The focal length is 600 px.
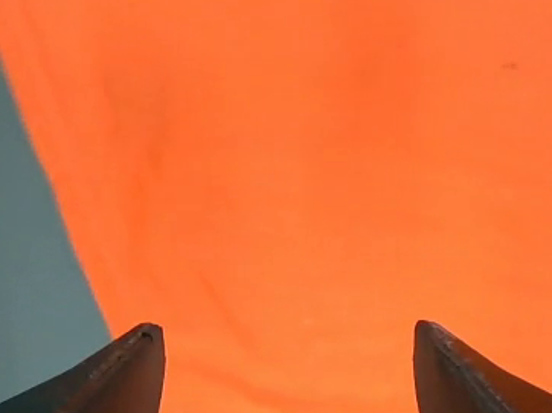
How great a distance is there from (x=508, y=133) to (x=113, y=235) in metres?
0.17

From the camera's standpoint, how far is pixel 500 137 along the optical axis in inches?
9.76

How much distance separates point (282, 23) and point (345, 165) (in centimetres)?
6.1

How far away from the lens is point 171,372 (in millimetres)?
269

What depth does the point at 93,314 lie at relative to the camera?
0.858 feet

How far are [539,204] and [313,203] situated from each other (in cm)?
9.7

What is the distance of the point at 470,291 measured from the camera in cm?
26.3

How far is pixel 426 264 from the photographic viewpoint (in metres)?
0.26

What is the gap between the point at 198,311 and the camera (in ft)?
0.86

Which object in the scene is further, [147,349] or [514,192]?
[514,192]

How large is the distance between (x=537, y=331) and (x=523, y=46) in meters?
0.13

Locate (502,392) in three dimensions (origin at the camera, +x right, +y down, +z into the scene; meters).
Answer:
(0.037, 0.030, 0.094)

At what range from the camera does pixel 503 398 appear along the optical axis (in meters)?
0.09

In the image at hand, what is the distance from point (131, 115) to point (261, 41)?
0.06 m

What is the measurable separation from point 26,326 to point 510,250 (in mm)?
217

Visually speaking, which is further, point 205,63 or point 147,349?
point 205,63

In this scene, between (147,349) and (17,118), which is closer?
(147,349)

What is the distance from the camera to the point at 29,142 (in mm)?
243

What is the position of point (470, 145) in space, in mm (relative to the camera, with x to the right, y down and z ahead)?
(80, -25, 248)

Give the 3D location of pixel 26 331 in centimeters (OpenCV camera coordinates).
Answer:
(-11.2, 5.6, 26.3)

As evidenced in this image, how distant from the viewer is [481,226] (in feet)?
0.84
